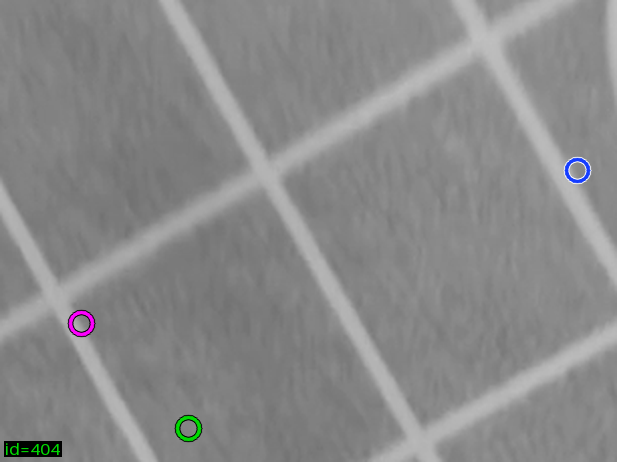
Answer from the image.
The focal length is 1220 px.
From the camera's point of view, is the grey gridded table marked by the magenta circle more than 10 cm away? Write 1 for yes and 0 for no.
1

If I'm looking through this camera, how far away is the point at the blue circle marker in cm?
around 20.3 cm

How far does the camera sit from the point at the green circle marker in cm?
around 19.8 cm

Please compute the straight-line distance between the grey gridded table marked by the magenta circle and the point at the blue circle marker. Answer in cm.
around 8.5 cm

